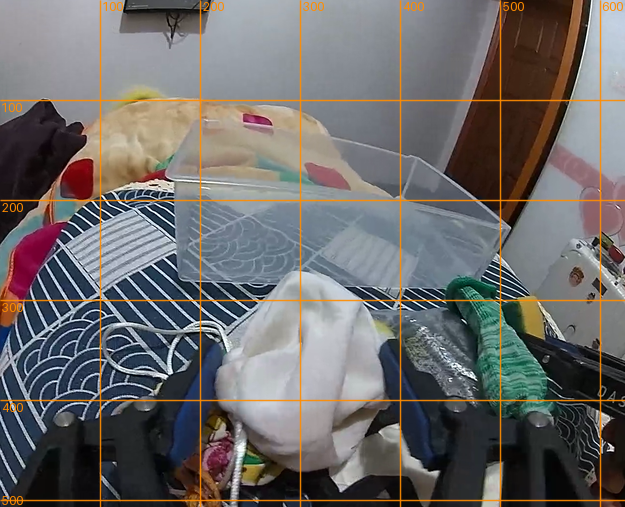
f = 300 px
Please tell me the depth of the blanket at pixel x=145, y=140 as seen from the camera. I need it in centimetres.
54.7
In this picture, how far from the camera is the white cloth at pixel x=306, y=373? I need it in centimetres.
9.0
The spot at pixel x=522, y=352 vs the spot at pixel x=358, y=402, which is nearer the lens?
spot at pixel x=358, y=402
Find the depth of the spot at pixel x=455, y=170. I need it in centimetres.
208.8
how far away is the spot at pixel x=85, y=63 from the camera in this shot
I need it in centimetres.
86.7
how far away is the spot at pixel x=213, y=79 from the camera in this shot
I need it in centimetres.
124.4
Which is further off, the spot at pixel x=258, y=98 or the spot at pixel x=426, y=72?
spot at pixel x=426, y=72
